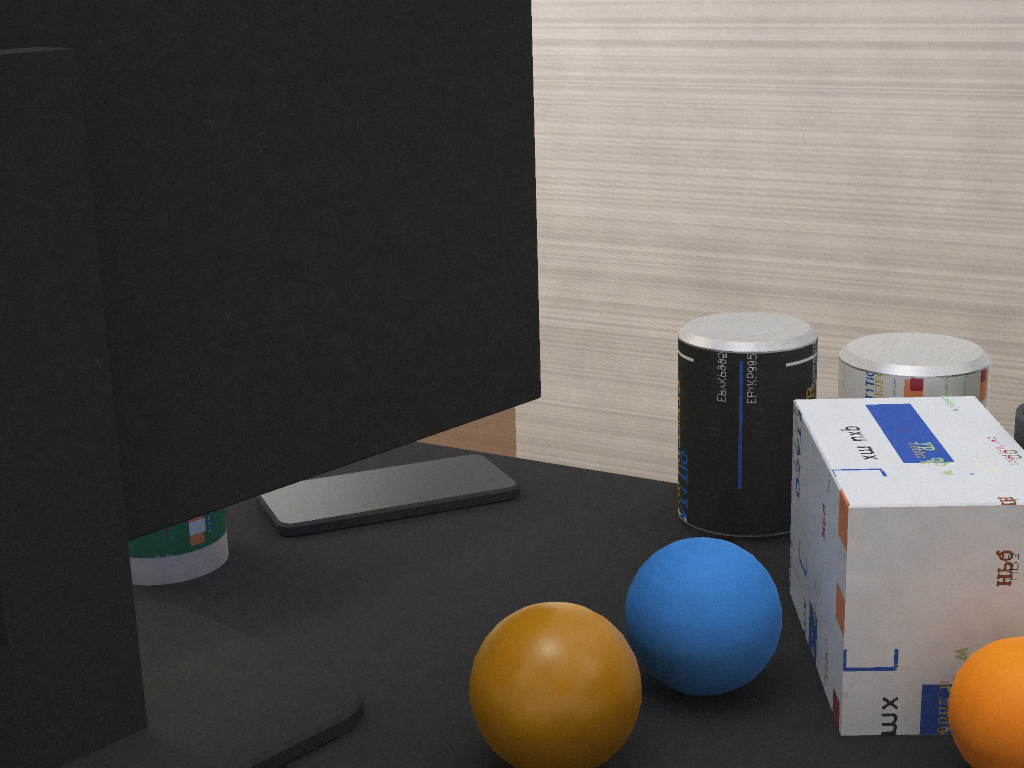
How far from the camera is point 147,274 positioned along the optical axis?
0.62 meters

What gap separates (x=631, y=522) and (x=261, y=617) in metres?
0.22

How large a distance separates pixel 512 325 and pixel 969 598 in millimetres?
283

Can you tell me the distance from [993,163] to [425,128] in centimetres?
53.6

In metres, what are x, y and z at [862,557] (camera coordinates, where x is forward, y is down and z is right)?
(0.599, 0.068, 0.136)

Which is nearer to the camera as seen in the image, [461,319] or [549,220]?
[461,319]

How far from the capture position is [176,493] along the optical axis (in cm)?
64.9

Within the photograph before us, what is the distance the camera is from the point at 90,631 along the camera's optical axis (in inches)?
23.48

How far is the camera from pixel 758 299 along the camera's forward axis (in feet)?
3.98

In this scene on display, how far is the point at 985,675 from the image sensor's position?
0.57 metres

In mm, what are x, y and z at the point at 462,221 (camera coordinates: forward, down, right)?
(750, -79, -24)

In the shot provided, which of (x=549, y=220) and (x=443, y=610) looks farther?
(x=549, y=220)

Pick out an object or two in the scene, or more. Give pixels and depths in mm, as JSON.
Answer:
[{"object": "box", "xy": [903, 551], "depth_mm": 598}]

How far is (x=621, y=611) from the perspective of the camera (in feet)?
2.44

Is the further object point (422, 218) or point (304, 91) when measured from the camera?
point (422, 218)

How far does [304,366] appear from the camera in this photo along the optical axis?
690 mm

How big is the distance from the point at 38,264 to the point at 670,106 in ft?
2.42

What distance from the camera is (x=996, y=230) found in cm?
110.6
